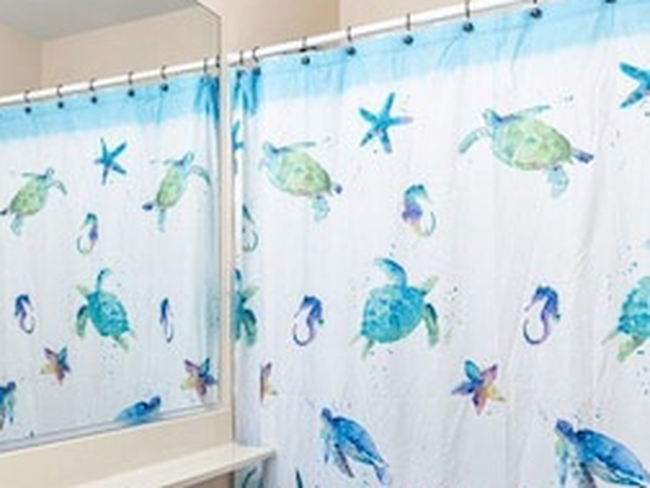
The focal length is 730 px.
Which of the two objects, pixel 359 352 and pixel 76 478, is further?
pixel 359 352

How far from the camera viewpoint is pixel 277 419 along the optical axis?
195 centimetres

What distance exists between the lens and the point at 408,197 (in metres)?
1.89

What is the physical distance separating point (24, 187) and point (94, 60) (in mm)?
375

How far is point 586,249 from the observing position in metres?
1.74

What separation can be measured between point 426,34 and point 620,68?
0.44 metres

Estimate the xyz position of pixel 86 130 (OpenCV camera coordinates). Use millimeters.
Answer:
(-559, -261, 1661)

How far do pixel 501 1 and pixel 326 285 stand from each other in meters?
0.79

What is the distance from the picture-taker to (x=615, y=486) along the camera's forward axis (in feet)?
5.49

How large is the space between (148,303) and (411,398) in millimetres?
701

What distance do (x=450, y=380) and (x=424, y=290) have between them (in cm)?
23

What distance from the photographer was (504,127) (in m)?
1.83

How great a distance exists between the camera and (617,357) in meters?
1.69

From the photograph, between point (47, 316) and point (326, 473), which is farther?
point (326, 473)

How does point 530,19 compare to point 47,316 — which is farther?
point 530,19

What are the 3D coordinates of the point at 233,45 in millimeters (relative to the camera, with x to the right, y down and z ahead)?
(-270, -555, 2102)

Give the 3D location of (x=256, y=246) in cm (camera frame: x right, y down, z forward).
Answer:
(-20, 1, 202)

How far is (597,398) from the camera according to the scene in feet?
5.59

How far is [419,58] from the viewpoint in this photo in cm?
191

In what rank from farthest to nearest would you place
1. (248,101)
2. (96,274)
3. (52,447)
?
(248,101), (96,274), (52,447)

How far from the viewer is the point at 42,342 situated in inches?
57.6

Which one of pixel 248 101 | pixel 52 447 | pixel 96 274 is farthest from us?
pixel 248 101

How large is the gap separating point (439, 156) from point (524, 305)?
1.37ft
